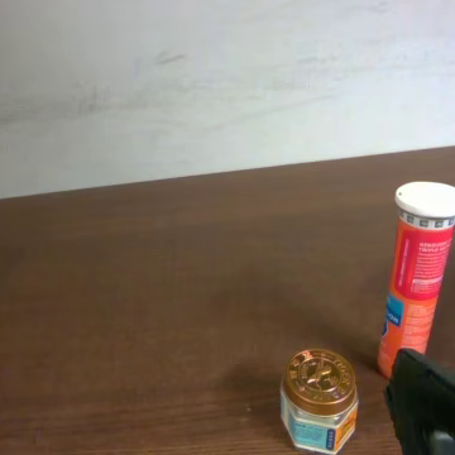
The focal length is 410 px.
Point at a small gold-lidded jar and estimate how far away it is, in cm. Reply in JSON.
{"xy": [317, 386], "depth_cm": 22.2}
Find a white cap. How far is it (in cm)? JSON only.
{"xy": [430, 200], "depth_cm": 21.9}
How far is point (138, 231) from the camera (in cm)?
50.8
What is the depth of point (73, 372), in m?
0.32
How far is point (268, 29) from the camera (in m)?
0.54
